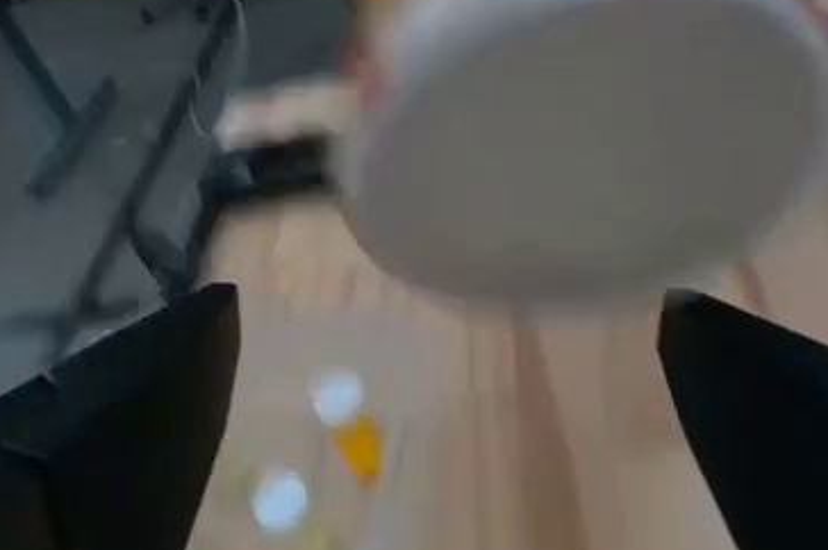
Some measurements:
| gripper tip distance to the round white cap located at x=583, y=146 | 5.2 cm |
